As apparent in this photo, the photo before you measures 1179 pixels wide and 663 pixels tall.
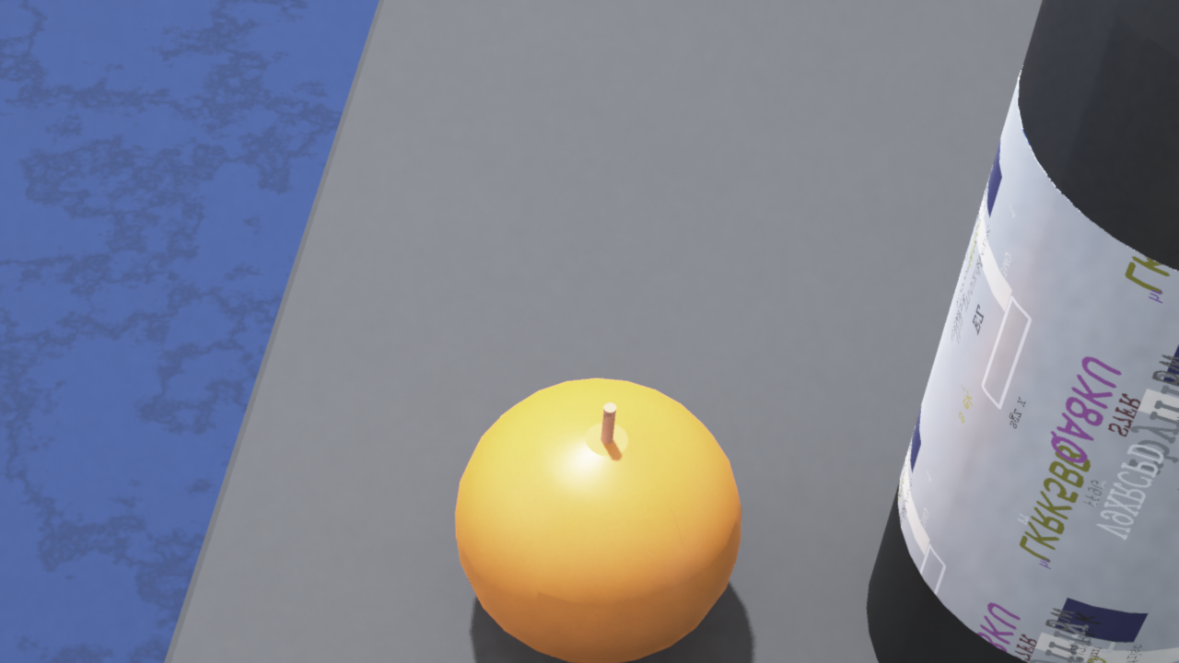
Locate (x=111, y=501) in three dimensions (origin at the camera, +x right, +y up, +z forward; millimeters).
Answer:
(-296, -105, 1184)

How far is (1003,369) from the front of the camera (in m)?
0.332

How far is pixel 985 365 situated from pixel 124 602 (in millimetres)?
884

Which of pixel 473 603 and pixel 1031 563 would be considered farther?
pixel 473 603

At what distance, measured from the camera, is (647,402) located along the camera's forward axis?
39.4 centimetres

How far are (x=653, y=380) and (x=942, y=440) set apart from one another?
4.61 inches

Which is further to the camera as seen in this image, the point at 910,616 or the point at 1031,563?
the point at 910,616

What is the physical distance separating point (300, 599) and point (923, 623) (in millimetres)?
135

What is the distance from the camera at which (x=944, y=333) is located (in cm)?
36.3

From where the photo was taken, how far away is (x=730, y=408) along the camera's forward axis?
18.20 inches

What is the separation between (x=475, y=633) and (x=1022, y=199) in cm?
16.6

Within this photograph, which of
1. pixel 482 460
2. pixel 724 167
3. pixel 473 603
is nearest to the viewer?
pixel 482 460

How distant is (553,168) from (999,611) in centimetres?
19.8

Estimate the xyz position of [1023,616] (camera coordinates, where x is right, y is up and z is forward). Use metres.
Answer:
(0.083, -0.054, 0.364)

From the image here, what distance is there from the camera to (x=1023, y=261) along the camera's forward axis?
1.038 feet

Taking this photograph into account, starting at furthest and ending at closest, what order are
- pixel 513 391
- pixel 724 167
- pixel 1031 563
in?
1. pixel 724 167
2. pixel 513 391
3. pixel 1031 563

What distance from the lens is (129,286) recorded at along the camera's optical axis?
1.302 m

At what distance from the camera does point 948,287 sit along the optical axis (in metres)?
0.493

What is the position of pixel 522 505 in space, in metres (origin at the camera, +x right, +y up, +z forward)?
(-0.013, -0.035, 0.379)

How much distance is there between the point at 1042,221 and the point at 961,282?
0.044m

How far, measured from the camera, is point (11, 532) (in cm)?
116.4

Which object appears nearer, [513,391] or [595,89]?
[513,391]

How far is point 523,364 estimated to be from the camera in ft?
1.535
